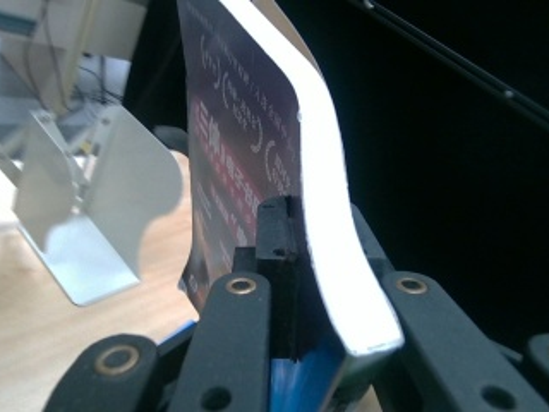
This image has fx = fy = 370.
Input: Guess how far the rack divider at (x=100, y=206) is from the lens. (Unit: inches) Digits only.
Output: 19.1
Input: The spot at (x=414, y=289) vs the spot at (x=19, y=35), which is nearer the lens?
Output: spot at (x=414, y=289)
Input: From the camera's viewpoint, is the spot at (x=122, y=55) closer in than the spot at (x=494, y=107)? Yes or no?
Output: No
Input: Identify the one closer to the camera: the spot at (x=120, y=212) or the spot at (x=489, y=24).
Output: spot at (x=120, y=212)
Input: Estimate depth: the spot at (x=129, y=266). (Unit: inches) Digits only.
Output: 18.6
